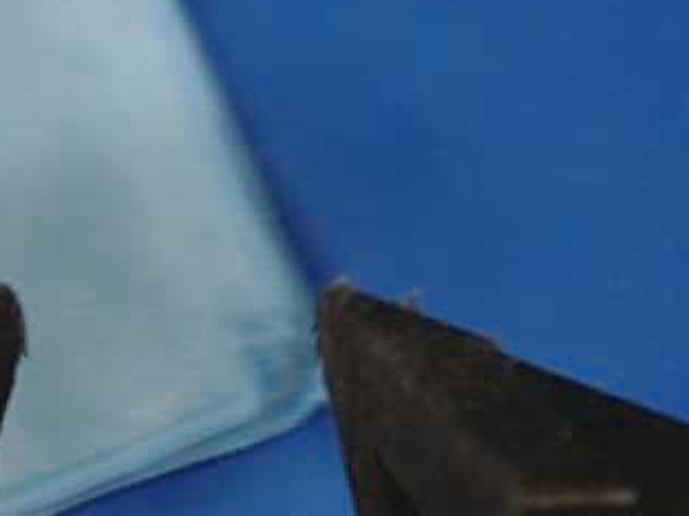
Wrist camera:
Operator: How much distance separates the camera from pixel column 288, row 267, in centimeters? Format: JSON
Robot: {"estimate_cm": 28.7}
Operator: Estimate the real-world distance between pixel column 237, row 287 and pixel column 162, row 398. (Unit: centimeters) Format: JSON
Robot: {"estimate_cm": 2.7}
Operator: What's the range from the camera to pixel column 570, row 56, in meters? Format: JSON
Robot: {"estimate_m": 0.317}
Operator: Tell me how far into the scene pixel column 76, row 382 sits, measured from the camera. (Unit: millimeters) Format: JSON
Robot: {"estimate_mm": 272}
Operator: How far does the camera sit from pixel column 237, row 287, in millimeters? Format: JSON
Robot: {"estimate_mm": 284}
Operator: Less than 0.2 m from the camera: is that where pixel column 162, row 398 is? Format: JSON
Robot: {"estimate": false}
